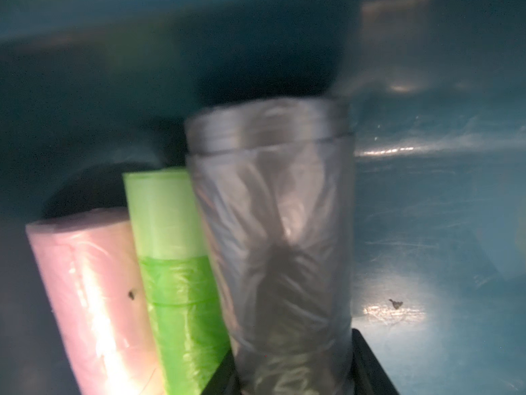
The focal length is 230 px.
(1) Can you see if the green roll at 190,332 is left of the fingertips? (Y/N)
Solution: Y
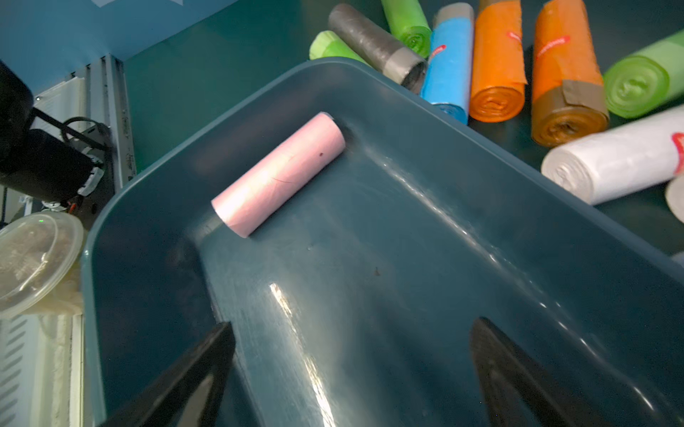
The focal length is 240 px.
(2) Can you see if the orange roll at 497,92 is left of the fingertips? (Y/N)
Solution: N
